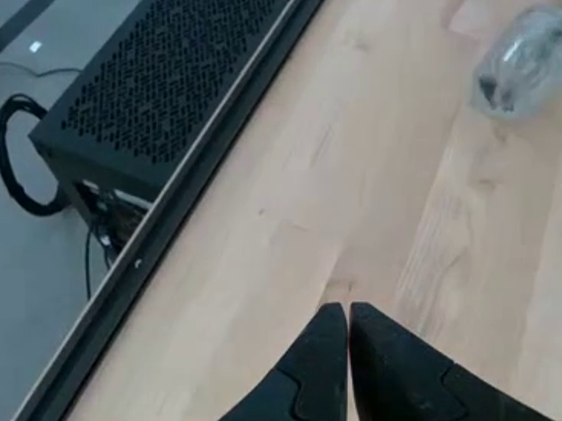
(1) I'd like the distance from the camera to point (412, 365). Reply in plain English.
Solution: Somewhere near 7.2 cm.
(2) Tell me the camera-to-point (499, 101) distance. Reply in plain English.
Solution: Looks like 43.6 cm.
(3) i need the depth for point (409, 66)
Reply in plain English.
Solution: Roughly 45.9 cm from the viewpoint.
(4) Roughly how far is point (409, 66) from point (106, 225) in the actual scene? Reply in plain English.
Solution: Just about 65.3 cm.
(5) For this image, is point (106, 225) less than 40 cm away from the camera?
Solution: no
